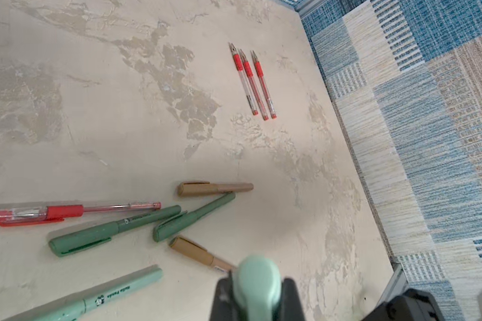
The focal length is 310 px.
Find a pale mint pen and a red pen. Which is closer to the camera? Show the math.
Pale mint pen: at (58, 317), depth ≈ 25.4 cm
Red pen: at (259, 72), depth ≈ 63.0 cm
Compare the depths: 25.4 < 63.0
Closer to the camera: pale mint pen
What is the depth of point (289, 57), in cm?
76.6
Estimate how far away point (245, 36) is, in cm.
64.9
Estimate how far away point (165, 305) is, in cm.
33.2
